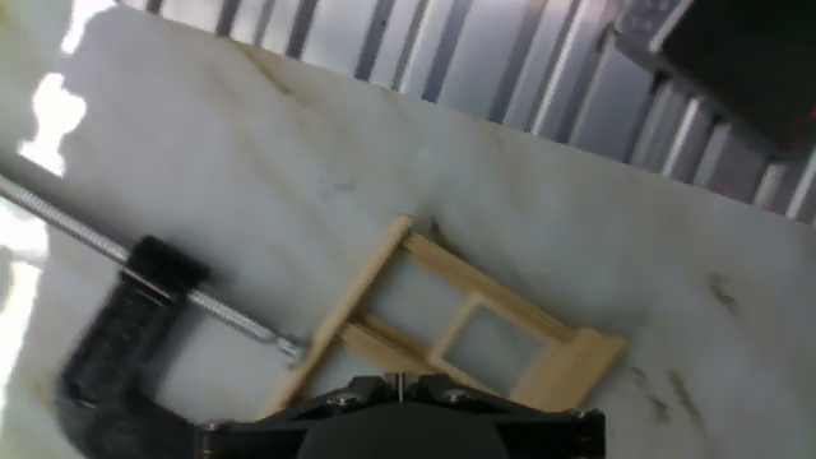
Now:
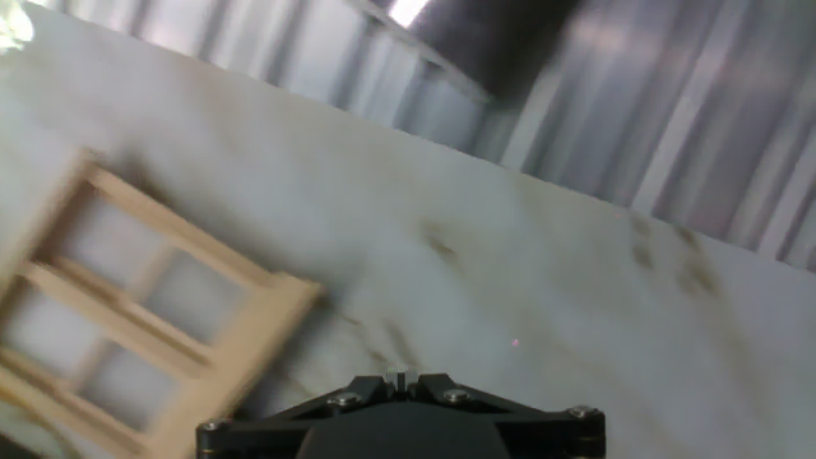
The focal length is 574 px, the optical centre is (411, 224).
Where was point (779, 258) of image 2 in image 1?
out of view
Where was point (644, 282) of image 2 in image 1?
out of view
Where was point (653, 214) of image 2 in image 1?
out of view
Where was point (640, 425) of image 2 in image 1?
out of view
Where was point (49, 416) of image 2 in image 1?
out of view
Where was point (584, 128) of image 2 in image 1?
out of view
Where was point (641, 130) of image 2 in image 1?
out of view
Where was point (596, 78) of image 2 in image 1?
out of view
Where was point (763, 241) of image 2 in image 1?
out of view
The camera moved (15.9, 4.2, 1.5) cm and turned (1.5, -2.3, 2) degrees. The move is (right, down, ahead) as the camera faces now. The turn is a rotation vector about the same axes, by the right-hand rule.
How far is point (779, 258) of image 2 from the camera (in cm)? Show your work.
Match in image 1: out of view, so can't triangulate
Depth by eye: about 33.1 cm
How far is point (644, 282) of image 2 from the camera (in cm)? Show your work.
Match in image 1: out of view, so can't triangulate
Depth by eye: about 32.8 cm
